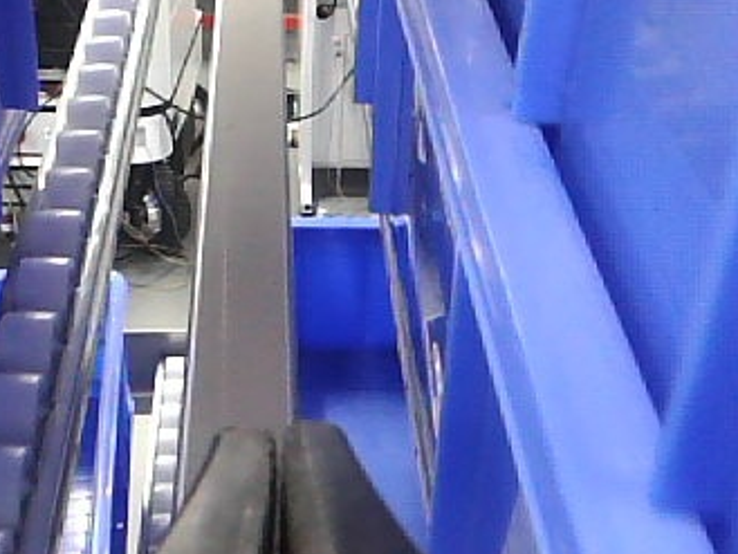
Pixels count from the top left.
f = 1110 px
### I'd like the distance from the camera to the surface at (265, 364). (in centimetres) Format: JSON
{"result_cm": 39.3}

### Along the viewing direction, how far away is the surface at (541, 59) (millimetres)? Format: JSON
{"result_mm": 224}

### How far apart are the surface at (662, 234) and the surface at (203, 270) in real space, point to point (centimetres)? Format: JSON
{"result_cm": 29.1}

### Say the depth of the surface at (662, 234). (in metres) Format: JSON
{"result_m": 0.176}

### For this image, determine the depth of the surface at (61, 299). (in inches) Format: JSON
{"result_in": 17.4}

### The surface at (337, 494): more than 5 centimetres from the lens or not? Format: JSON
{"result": true}

